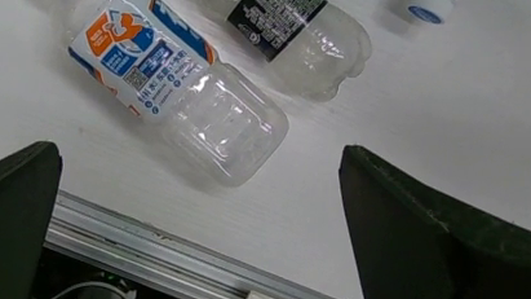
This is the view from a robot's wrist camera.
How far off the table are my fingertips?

approx. 22.1 centimeters

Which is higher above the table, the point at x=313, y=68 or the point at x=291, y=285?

the point at x=313, y=68

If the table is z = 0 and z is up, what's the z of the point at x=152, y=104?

approx. 6.1 centimeters

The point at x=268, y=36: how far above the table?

approx. 5.1 centimeters

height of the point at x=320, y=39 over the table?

approx. 6.0 centimeters

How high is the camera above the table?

approx. 36.9 centimeters

